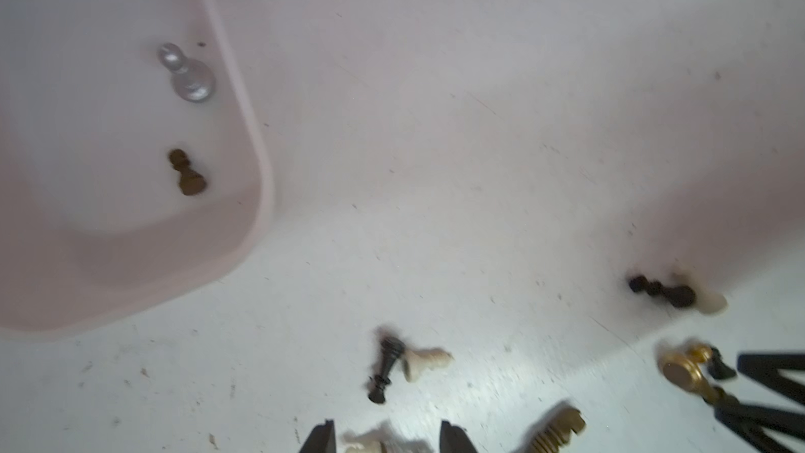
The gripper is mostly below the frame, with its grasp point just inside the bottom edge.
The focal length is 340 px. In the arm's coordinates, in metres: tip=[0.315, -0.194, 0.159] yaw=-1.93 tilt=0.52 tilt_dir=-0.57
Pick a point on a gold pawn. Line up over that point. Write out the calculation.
Gold pawn: pixel (566, 423)
Where the gripper would land: (360, 337)
Offset right in the image: about 0.150 m
Offset up in the image: about -0.060 m
Image right, in the arm's axes = (cos(yaw), sin(yaw)) = (cos(-1.93), sin(-1.93)) = (-0.352, -0.936)
Image up, in the arm's axes = (-sin(yaw), cos(yaw)) = (0.936, -0.352)
Move = offset right * image right + offset up * image up = 0.150 * (-0.352, -0.936) + (-0.060) * (0.936, -0.352) = (-0.109, -0.119) m
New position = tip + move = (0.315, -0.194) + (-0.109, -0.119) = (0.206, -0.313) m
Distance to move = sqrt((-0.109)^2 + (-0.119)^2) = 0.161 m
Lined up to begin with (within 0.02 m)? 0.161 >= 0.02, so no
